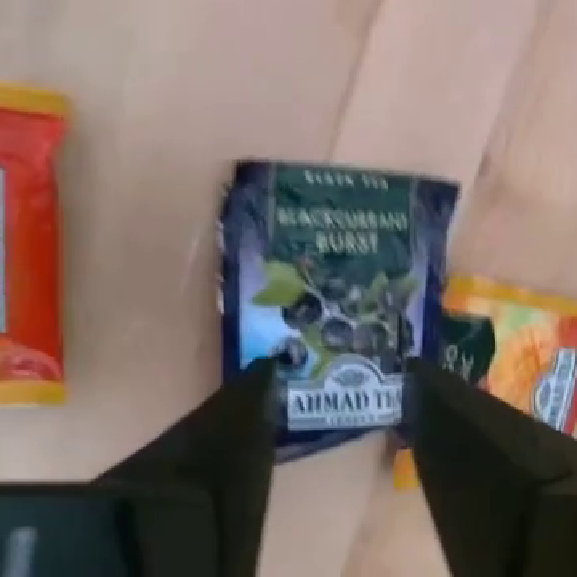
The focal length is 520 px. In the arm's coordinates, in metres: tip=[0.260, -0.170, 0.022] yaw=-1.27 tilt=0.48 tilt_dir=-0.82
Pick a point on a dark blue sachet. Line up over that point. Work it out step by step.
Dark blue sachet: pixel (338, 305)
Going straight down, the gripper lands at: (312, 366)
Gap right in the image ~ 0.007 m
Gap up in the image ~ 0.015 m
Image right, in the arm's axes = (cos(yaw), sin(yaw)) = (cos(-1.27), sin(-1.27)) = (0.296, -0.955)
Image up, in the arm's axes = (-sin(yaw), cos(yaw)) = (0.955, 0.296)
Move = gap right * image right + gap up * image up = 0.007 * (0.296, -0.955) + 0.015 * (0.955, 0.296) = (0.016, -0.002) m
Goal = tip + move = (0.260, -0.170) + (0.016, -0.002) = (0.276, -0.172) m
Distance to move = sqrt(0.016**2 + (-0.002)**2) = 0.016 m
Already lined up (within 0.02 m)? 0.016 < 0.02, so yes
